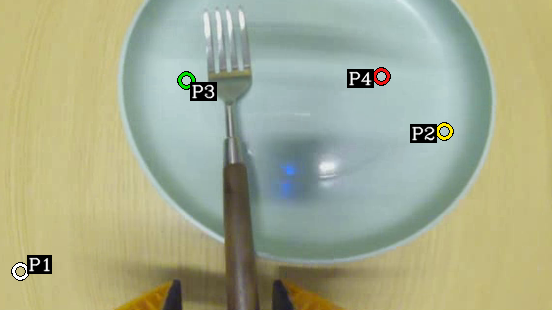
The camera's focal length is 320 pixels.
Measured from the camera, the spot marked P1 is 15.3 cm away.
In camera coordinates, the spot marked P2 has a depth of 16.7 cm.
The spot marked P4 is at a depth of 17.2 cm.
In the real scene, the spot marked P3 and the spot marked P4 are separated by 11.1 cm, point to point.
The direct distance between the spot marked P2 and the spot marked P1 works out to 30.1 cm.
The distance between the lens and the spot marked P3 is 16.3 cm.
